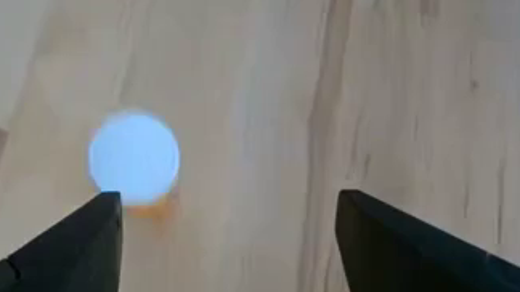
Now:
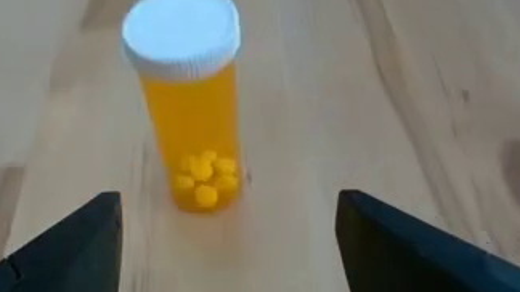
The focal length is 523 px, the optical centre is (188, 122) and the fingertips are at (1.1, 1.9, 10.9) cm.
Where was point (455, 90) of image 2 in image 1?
[361, 154]
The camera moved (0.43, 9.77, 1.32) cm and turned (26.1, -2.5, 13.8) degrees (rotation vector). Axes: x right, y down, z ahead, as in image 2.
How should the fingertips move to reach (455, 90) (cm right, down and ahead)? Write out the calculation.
In image 1: (361, 154)
Lens distortion: small
With the camera's turn undone = (361, 154) rotated by (-26.1, 2.5, -13.8) degrees = (445, 364)
Parallax in y = 364 - 90 = 274 px
Pixels from centre = 364 - 122 = 242 px
Depth = (focal length · move down - pixels from centre · move ahead) / parallax = (523 · 9.77 - 242 · 1.32) / 274 = (5109.71 - 319.44) / 274 = 4790.27 / 274 = 17.5 cm
Right of the camera = (x - centre x) · depth / focal length = (455 - 188) · 17.5 / 523 = 8.9 cm
Down from the camera = (y - centre y) · depth / focal length = (90 - 122) · 17.5 / 523 = -1.1 cm
Offset = (right, down, depth) - fingertips = (8.9, -1.1, 17.5) - (1.1, 1.9, 10.9) = (7.8, -3.0, 6.6) cm
If I closed now, would that point be between the fingertips? no
